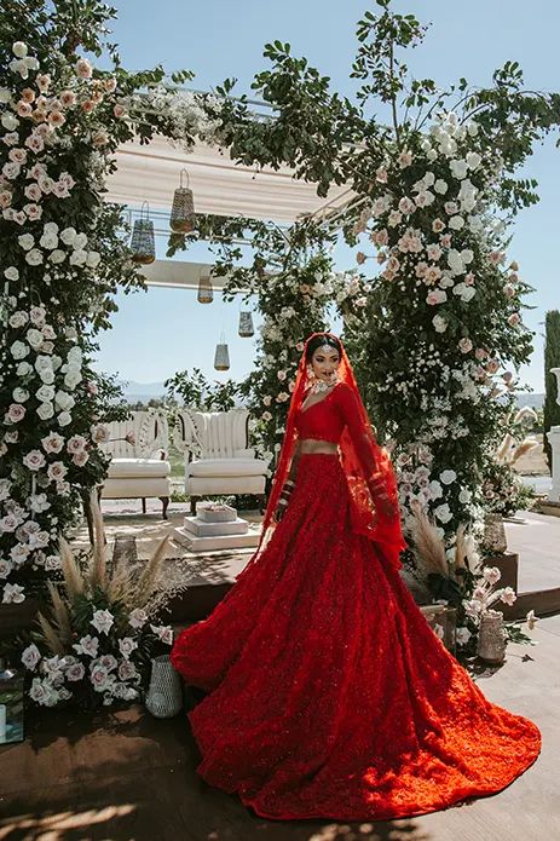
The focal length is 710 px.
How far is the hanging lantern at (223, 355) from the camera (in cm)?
946.1
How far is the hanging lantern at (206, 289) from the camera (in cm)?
832.8
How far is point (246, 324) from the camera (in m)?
9.016
